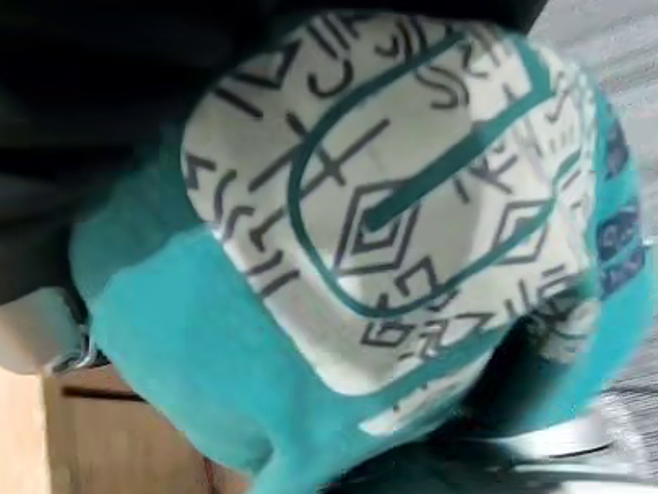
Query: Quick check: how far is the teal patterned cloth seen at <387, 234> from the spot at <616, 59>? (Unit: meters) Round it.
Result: 0.92 m
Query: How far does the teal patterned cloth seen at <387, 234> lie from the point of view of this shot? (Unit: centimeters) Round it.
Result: 6 cm
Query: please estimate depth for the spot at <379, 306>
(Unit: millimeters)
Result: 65 mm
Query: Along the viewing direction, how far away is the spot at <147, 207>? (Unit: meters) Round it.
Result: 0.07 m
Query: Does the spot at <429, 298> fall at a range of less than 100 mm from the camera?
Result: yes
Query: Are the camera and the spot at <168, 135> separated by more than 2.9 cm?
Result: yes
